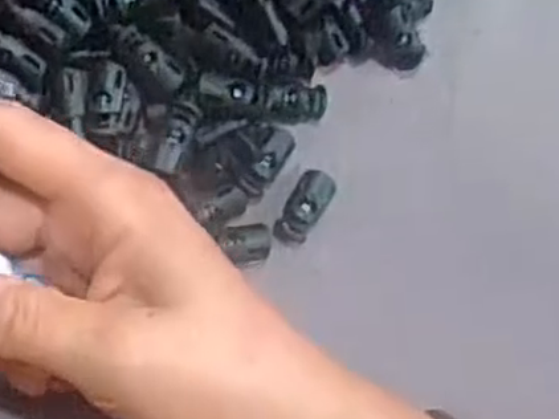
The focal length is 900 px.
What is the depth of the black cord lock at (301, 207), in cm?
33.9
